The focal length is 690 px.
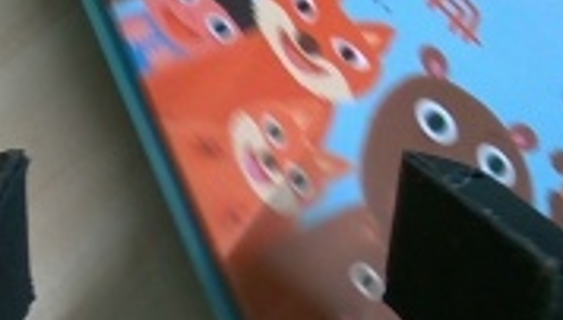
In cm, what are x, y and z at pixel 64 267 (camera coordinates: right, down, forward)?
(-4.3, 2.1, 13.1)

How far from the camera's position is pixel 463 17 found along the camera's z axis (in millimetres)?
176

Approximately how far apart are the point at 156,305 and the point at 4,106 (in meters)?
0.052

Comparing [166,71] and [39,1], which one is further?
[39,1]

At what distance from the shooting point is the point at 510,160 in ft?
0.529

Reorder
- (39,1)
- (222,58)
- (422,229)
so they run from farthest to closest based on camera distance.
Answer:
(39,1)
(222,58)
(422,229)

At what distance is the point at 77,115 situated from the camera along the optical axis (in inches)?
5.71

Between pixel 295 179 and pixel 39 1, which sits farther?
pixel 39 1

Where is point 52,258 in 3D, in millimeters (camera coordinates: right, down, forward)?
(-45, 20, 131)

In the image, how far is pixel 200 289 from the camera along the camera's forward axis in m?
0.146

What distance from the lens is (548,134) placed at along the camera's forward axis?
17.6 cm

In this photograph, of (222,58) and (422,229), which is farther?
(222,58)

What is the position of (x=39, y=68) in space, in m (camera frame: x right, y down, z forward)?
(-0.053, -0.020, 0.144)

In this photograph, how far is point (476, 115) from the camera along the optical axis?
162 millimetres

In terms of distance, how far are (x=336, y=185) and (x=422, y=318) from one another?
0.031m

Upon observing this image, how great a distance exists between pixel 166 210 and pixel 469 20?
88mm

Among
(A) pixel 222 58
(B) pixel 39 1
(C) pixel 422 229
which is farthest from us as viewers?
(B) pixel 39 1

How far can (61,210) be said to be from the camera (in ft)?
0.444

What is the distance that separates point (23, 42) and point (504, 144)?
10.9cm

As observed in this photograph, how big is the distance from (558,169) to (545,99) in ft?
0.064

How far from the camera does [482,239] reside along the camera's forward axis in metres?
0.084

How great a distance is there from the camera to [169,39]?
0.368 feet

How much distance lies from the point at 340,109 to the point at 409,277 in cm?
4.2
